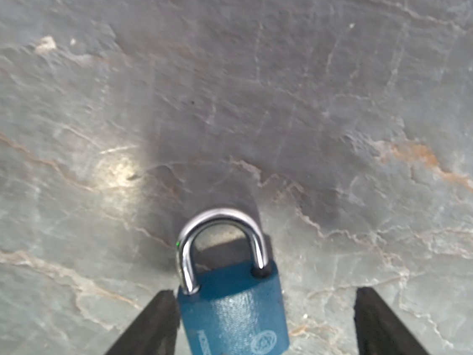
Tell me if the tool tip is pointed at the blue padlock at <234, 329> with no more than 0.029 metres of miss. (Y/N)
Y
